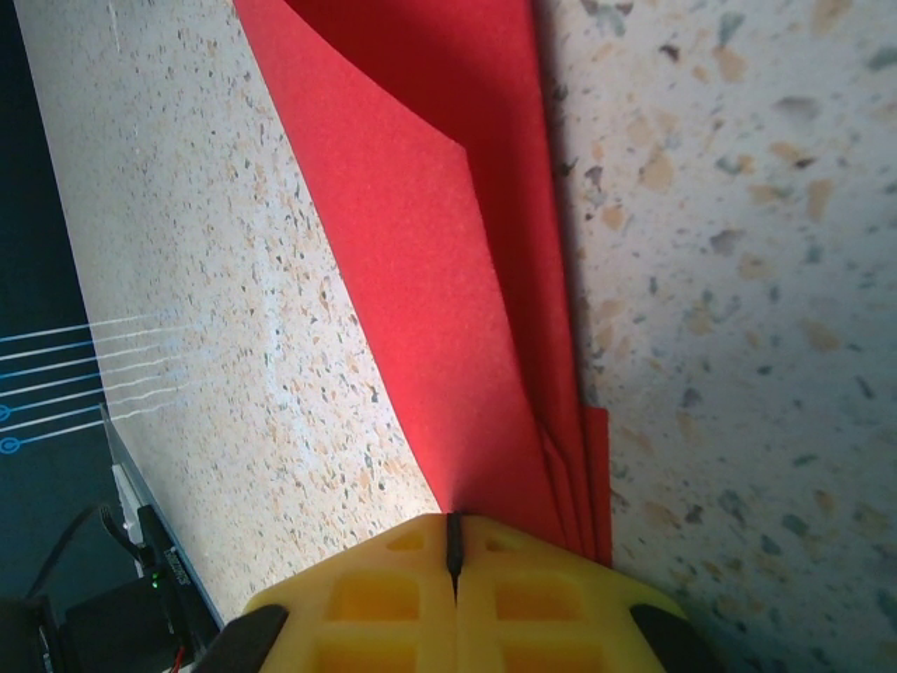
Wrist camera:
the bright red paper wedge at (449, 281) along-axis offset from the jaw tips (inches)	0.3
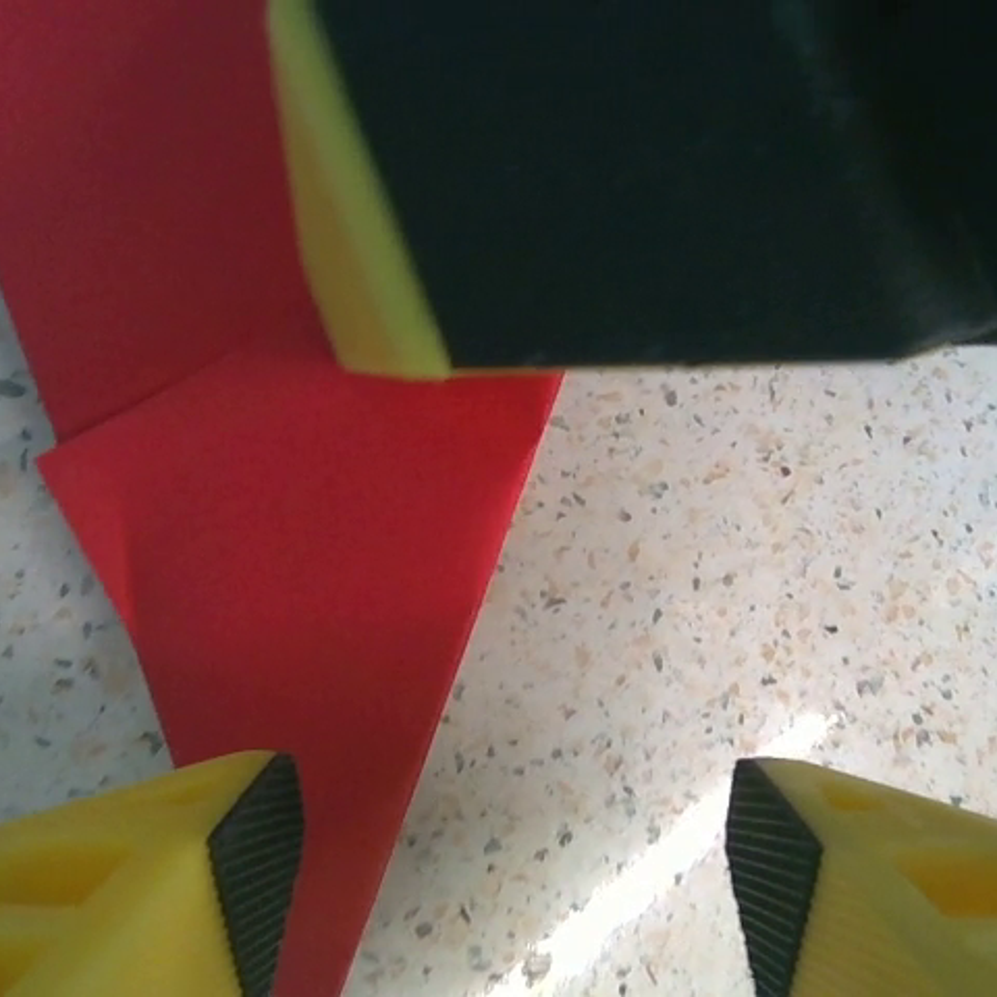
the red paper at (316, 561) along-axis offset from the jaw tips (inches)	1.9
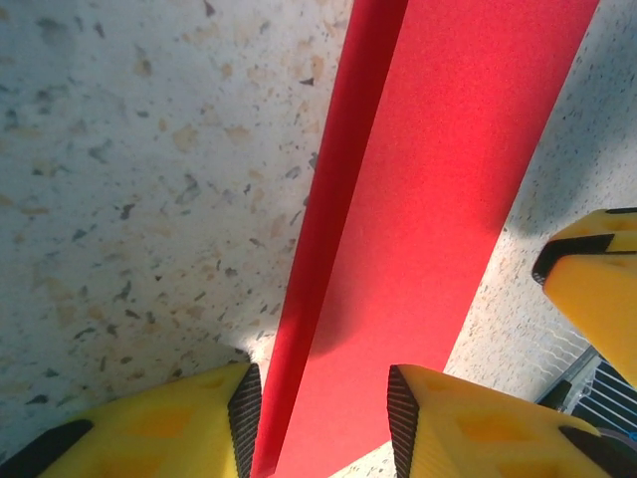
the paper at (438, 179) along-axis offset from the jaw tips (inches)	1.5
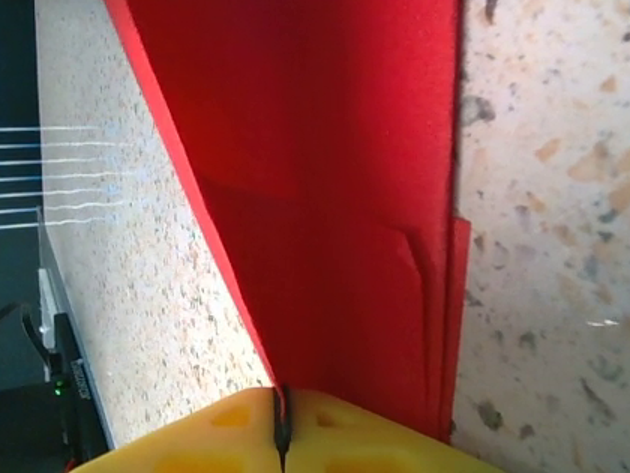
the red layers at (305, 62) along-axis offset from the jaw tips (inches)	0.7
